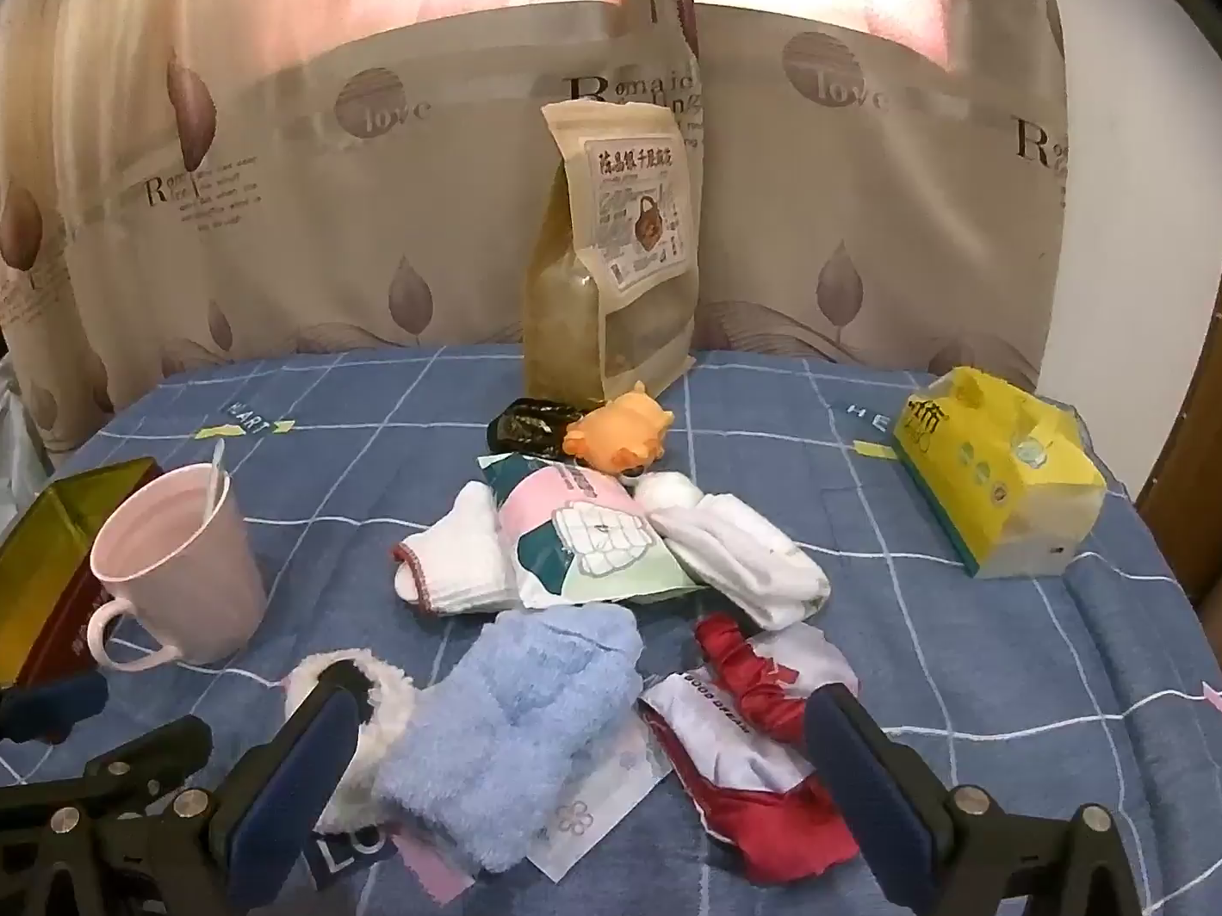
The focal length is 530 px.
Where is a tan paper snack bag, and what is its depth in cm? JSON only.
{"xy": [610, 293], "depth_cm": 32.3}
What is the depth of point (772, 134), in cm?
34.7
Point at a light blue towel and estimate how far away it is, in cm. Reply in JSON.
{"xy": [480, 759], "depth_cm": 16.2}
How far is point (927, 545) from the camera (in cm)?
29.0
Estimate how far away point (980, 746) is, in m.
0.19
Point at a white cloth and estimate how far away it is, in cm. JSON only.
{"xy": [720, 537], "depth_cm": 24.2}
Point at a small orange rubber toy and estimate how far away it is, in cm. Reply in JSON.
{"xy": [619, 436], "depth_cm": 30.5}
